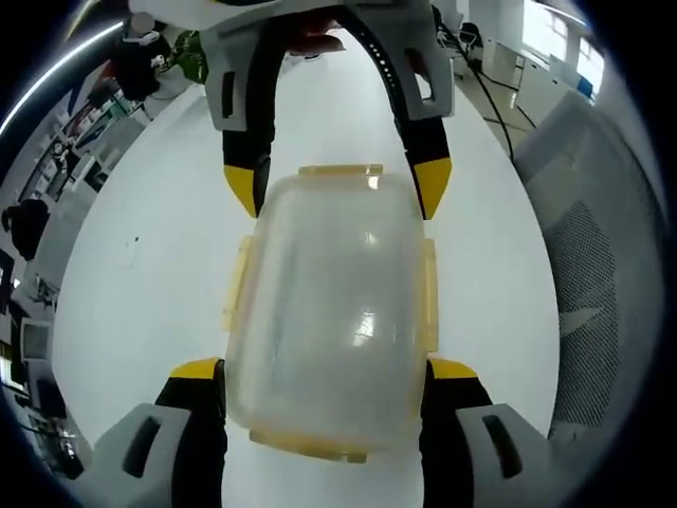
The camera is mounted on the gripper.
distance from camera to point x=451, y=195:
21 cm
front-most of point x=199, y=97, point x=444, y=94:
Point x=444, y=94
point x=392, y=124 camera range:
28 cm
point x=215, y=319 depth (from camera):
20 cm
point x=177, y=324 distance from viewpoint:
20 cm
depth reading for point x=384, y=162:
25 cm
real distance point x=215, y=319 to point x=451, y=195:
28 cm
